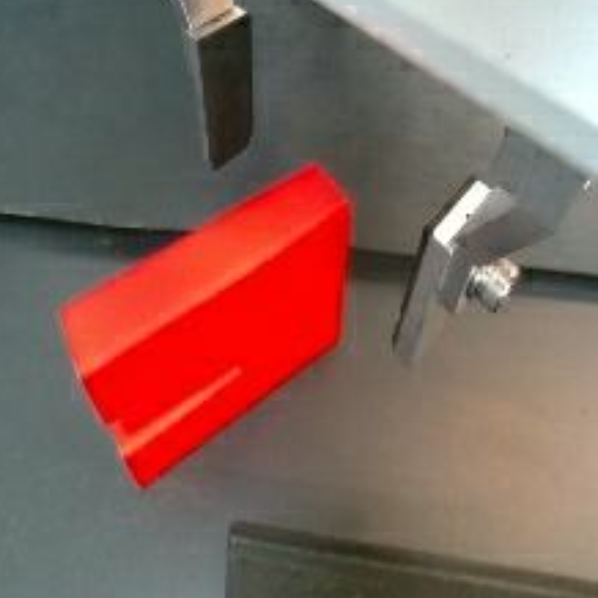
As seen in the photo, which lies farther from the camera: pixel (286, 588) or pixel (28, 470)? pixel (28, 470)
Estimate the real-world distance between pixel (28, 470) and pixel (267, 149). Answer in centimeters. 15.5 centimeters
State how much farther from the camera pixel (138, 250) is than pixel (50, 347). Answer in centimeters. 3.1 centimeters
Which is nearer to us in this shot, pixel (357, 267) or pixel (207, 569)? pixel (207, 569)
